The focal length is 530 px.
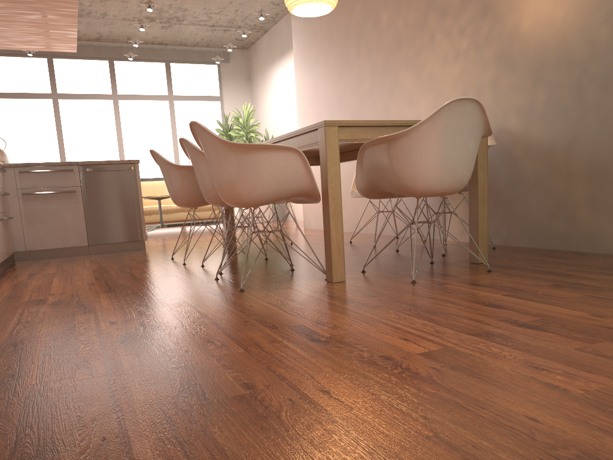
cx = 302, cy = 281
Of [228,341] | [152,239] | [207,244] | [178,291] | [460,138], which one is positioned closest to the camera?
[228,341]

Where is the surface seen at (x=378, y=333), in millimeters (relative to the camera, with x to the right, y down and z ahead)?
(244, 170, 1712)

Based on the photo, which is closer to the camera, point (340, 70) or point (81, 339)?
point (81, 339)

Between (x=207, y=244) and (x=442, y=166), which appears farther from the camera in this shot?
(x=207, y=244)

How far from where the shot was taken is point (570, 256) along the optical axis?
3.15 meters

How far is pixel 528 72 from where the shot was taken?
354cm

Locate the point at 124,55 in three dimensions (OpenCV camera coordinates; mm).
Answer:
(-3268, -4153, 9718)

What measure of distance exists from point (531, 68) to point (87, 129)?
8.33m

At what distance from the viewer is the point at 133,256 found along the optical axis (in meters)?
4.82

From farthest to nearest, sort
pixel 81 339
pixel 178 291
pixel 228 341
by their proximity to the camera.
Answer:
pixel 178 291, pixel 81 339, pixel 228 341

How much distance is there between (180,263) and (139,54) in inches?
291

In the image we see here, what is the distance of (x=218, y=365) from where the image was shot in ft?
4.89

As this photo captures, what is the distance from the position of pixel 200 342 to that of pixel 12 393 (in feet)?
1.86

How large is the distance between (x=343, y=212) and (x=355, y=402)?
5156 millimetres

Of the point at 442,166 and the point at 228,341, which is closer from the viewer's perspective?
the point at 228,341

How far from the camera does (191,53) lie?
10.2 m

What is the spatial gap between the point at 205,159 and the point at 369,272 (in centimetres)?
123

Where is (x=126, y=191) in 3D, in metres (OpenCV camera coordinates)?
(-1.74, -0.89, 5.24)

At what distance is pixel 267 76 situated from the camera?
981 centimetres

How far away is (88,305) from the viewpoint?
2509mm

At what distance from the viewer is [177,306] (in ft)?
7.76

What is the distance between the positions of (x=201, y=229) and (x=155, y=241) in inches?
89.0

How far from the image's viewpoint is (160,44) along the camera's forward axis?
994cm
